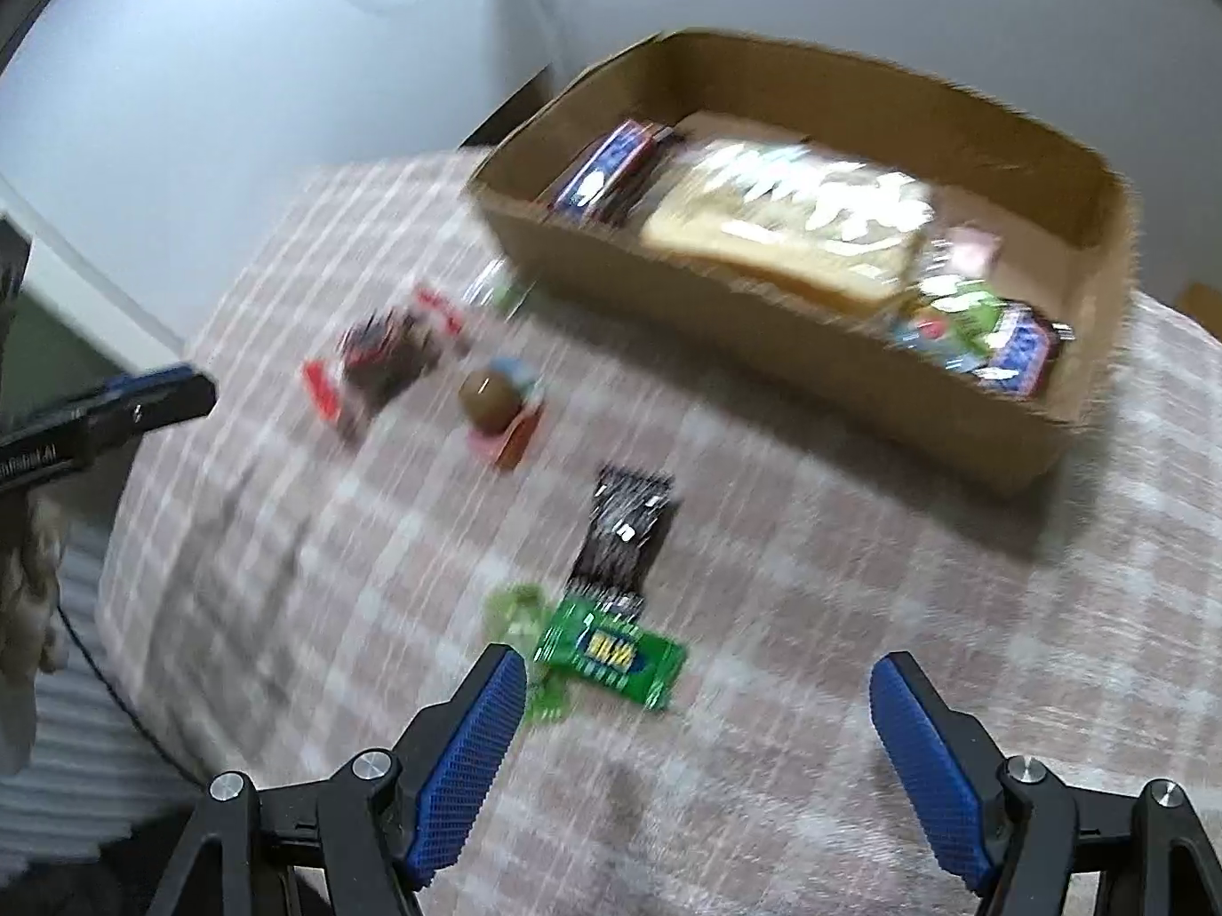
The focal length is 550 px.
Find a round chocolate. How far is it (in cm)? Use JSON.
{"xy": [490, 397], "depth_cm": 21.1}
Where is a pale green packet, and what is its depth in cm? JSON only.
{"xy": [514, 614], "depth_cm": 18.5}
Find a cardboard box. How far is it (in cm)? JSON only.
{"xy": [1012, 177], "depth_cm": 19.8}
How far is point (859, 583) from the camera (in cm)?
18.1
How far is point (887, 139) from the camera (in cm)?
22.5
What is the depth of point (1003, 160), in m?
0.194
